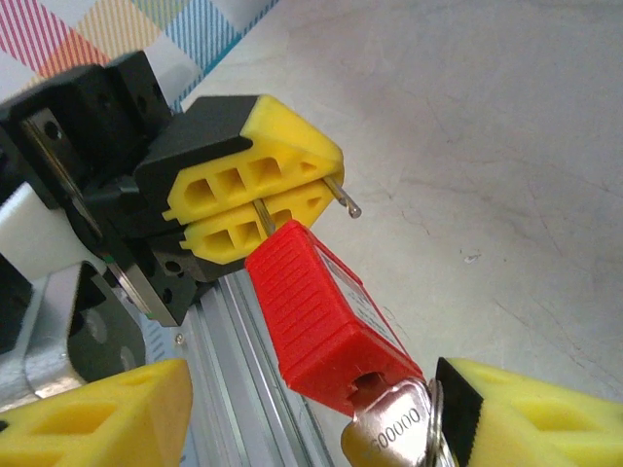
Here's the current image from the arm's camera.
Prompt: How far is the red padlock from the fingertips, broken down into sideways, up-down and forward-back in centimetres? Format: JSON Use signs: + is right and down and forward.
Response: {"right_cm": 0.4, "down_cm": -1.7, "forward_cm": -0.4}

